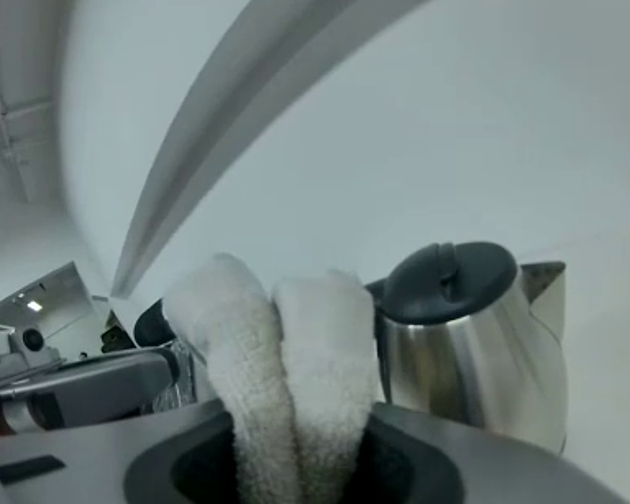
Q: In three-dimensional space, how far apart are the cloth at (296, 360) and the surface at (109, 150)? Roughly is fine.
A: around 139 cm
Q: Camera-wise, the cloth at (296, 360) or the surface at (173, 54), which is closer?
A: the cloth at (296, 360)
Q: Of the two, the surface at (105, 99) and the surface at (514, 240), which one is farther back?
A: the surface at (105, 99)
Q: Answer this for the image: the surface at (312, 250) closer to the camera than the surface at (82, 278)? Answer yes or no.
A: yes
